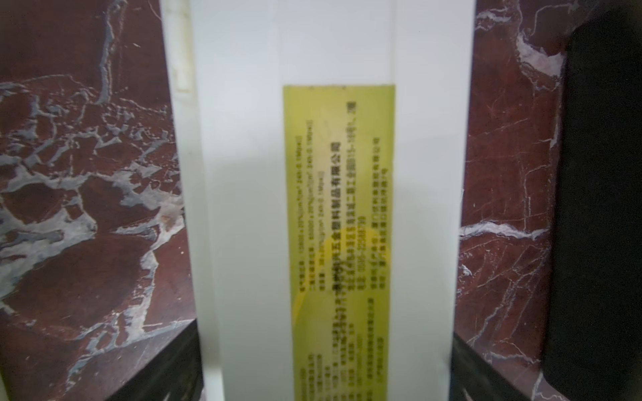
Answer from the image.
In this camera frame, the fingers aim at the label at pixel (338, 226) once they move up.
